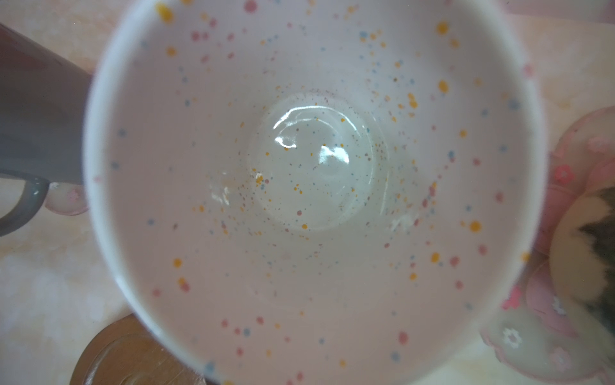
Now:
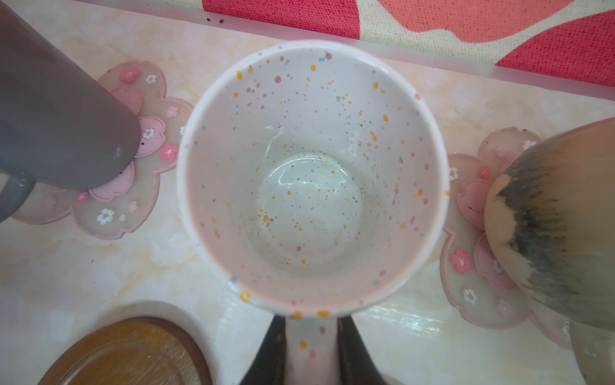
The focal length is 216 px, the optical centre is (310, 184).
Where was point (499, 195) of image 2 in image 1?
[584, 231]
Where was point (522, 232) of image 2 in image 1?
[613, 299]
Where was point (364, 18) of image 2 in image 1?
out of view
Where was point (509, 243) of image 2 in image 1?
[589, 306]
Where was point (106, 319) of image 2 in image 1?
[128, 308]
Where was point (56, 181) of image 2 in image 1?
[68, 181]
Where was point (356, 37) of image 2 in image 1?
out of view
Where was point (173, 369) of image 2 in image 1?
[181, 365]
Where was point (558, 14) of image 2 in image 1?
out of view
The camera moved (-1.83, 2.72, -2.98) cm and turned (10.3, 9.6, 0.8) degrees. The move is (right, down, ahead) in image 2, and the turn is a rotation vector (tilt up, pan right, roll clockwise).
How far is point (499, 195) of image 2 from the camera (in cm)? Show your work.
Match in image 1: (584, 231)
Lens distortion: small
Without the rotation = (584, 231) rotated by (-10.3, -9.6, -0.8) degrees = (516, 259)
Disparity in y = 259 - 195 = 64 px
Pixels from centre = 259 - 184 = 75 px
Depth = (focal length × move down - pixels from centre × move ahead) / disparity = (216 × 2.72 - 75 × (-2.98)) / 64 = (587.52 - (-223.5)) / 64 = 811.02 / 64 = 12.7 cm
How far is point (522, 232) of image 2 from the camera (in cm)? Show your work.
Match in image 1: (613, 299)
Lens distortion: small
Without the rotation = (613, 299) rotated by (-10.3, -9.6, -0.8) degrees = (550, 321)
Disparity in y = 321 - 232 = 89 px
Pixels from centre = 321 - 184 = 137 px
Depth = (focal length × move down - pixels from centre × move ahead) / disparity = (216 × 2.72 - 137 × (-2.98)) / 89 = (587.52 - (-408.26)) / 89 = 995.78 / 89 = 11.2 cm
